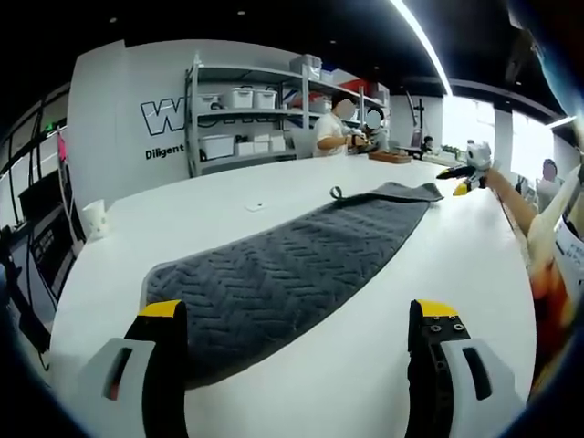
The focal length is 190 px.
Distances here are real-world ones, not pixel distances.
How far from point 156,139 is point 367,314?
8.798 ft

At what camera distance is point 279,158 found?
3014 millimetres

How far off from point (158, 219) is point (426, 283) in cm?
54.7

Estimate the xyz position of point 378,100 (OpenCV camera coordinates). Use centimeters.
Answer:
(203.7, -290.7, 380.8)

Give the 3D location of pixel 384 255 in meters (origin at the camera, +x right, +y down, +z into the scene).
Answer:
(0.121, 0.049, 0.240)

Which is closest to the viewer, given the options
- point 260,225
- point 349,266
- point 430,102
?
point 349,266

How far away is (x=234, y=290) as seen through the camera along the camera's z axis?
18.3 centimetres

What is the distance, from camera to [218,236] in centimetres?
31.3

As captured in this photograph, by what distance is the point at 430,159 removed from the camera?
2290 mm

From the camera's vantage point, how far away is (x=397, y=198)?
0.445 m

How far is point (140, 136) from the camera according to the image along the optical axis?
1.645 m

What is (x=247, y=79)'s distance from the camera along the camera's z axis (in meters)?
2.198

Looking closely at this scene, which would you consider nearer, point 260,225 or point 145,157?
point 260,225

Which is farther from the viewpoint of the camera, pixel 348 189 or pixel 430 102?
pixel 430 102

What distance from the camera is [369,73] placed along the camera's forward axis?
365.1 cm

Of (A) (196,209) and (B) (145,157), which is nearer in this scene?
(A) (196,209)

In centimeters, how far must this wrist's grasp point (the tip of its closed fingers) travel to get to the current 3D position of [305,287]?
7.0

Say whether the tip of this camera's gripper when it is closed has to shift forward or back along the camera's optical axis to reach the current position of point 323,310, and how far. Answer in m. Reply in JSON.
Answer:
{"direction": "forward", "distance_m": 0.041}

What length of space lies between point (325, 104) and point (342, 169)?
2.416 meters

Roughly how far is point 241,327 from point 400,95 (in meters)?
6.968

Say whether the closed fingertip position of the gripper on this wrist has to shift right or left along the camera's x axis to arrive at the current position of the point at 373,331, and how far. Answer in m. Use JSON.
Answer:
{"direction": "right", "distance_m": 0.074}

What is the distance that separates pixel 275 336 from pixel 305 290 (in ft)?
0.197

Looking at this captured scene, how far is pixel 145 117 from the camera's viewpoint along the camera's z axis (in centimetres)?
159.3

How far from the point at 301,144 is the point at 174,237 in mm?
1648

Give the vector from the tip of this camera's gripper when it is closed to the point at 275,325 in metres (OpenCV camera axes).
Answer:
(-0.015, 0.041, 0.023)

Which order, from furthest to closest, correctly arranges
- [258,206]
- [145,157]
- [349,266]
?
[145,157], [258,206], [349,266]

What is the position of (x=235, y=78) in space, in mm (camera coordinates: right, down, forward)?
(-811, -1911, 2026)
